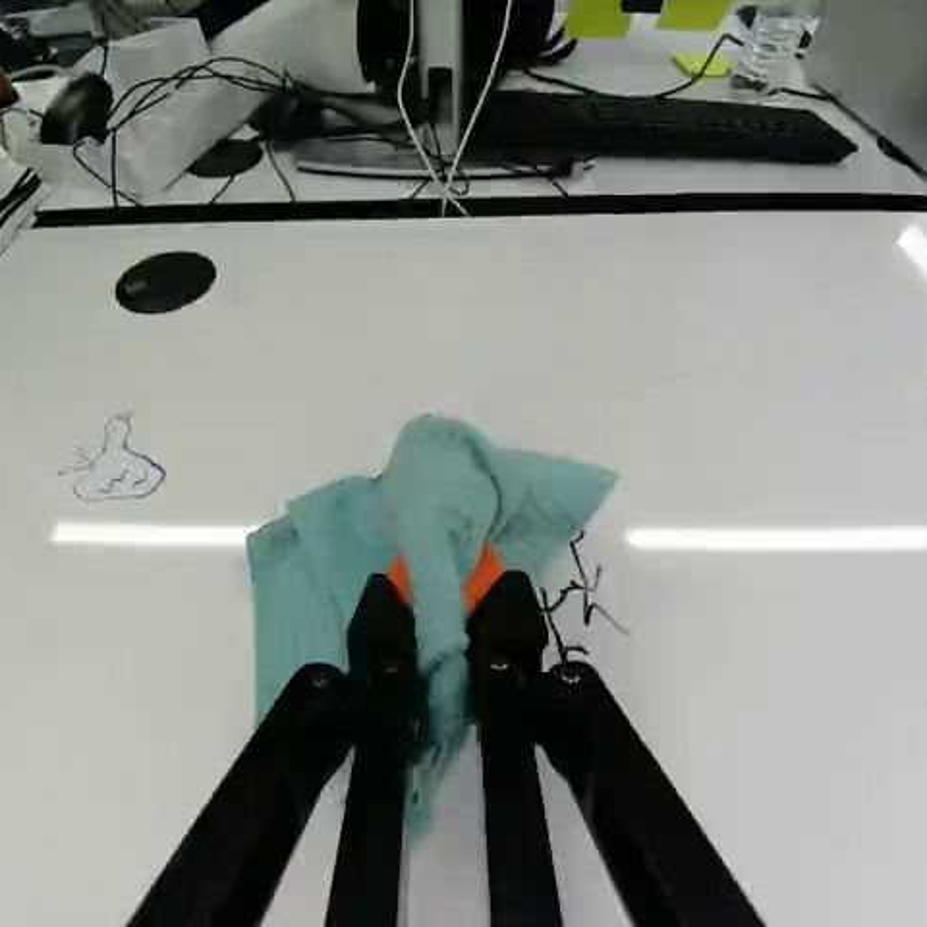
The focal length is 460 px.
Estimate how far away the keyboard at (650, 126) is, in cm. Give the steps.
True size ≈ 41.1 cm
Endpoints: (480, 121), (839, 133)
Size in the image = √((839 − 480)² + (133 − 121)²) = 359 px
Distance = focal length × true size / size in the image = 460 × 41.1 / 359 = 52.7 cm
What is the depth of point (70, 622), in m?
0.264
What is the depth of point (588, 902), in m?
0.196
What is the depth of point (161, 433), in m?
0.337
